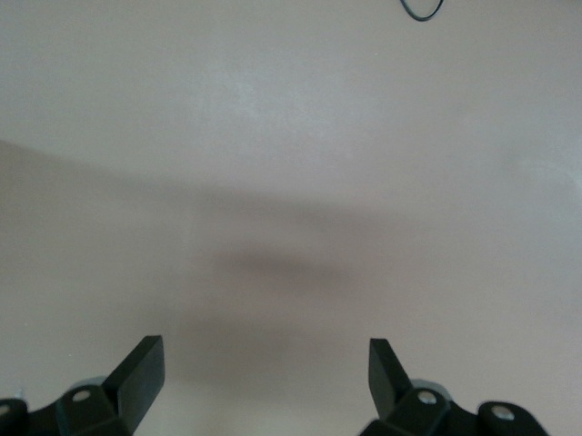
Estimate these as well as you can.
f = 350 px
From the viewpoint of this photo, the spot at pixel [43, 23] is 446 mm away.
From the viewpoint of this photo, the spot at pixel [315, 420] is 575 mm away.
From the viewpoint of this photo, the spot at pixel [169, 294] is 523 mm away.
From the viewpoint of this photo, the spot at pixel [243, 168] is 491 mm away.
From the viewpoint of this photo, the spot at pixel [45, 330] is 526 mm away.
